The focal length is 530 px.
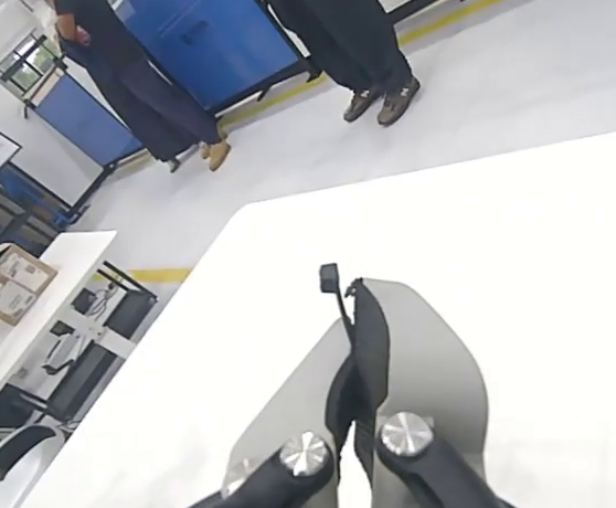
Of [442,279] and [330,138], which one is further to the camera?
[330,138]

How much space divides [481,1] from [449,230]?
222.5 centimetres

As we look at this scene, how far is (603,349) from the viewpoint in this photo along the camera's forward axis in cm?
26.2

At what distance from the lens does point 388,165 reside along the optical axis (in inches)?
78.12

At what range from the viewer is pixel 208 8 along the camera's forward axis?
3382 millimetres

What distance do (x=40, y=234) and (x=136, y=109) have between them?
1.04 meters

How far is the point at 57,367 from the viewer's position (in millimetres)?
2656

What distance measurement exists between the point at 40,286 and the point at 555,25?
194.2 cm

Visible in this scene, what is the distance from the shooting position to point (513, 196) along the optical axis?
400mm

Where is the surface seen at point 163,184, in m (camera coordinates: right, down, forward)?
(-1.010, -0.468, 3.992)

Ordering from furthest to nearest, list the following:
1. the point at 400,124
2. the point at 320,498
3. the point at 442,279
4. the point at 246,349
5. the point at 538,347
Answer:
the point at 400,124
the point at 246,349
the point at 442,279
the point at 538,347
the point at 320,498

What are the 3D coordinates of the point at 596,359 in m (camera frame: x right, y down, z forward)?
(0.168, 0.061, 0.261)

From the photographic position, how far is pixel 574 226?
0.34 metres

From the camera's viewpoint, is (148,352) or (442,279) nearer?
(442,279)

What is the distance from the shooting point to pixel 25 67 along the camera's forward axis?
492.0 centimetres

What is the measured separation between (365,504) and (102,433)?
17.19 inches

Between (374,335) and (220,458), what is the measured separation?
38.6 cm

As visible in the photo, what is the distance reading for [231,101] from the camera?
3.94 m

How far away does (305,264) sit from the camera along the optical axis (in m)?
0.56

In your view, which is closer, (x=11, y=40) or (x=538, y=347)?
(x=538, y=347)

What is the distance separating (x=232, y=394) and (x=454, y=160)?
1412 millimetres

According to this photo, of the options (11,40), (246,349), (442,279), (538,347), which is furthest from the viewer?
(11,40)

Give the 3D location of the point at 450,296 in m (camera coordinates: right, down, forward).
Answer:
(0.116, 0.035, 0.375)
